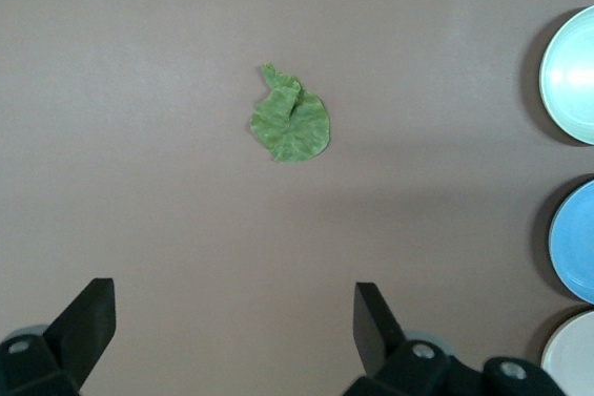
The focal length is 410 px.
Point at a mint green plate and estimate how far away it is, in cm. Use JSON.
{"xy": [567, 69], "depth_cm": 56.8}
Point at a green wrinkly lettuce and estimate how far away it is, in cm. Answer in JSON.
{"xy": [289, 122], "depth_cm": 59.1}
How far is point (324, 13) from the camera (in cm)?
58.2
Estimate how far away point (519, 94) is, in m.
0.584
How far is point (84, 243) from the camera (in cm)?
61.8
